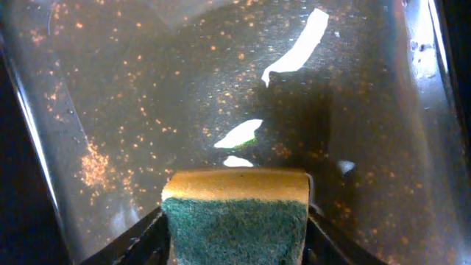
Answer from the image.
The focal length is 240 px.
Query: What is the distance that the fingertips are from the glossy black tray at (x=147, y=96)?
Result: 2.5 in.
